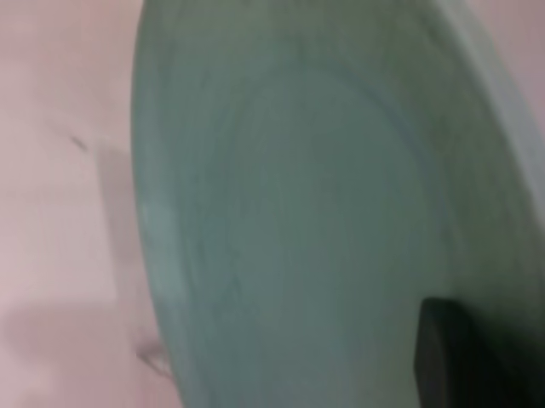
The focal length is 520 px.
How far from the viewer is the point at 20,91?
0.339 metres

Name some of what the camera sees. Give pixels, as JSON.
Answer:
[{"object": "green plate", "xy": [324, 212]}]

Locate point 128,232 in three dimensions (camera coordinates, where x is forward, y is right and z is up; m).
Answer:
(0.354, -0.095, -0.016)

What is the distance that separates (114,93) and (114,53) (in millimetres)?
30

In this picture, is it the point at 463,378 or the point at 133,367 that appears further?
the point at 133,367

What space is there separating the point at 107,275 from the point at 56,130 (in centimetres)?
10.2

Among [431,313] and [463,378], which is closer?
[463,378]

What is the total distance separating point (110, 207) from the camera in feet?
1.153

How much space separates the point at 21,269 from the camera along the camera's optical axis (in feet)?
1.054

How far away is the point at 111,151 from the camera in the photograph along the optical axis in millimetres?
358

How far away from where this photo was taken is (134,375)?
341 mm

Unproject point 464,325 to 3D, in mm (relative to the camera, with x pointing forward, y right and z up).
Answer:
(109, 41, -24)

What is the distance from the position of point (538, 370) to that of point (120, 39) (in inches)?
13.67

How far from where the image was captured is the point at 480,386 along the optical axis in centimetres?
8.8

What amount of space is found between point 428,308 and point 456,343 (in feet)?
0.059

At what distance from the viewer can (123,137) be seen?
14.32 inches

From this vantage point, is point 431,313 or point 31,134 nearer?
point 431,313

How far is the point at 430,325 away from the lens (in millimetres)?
114
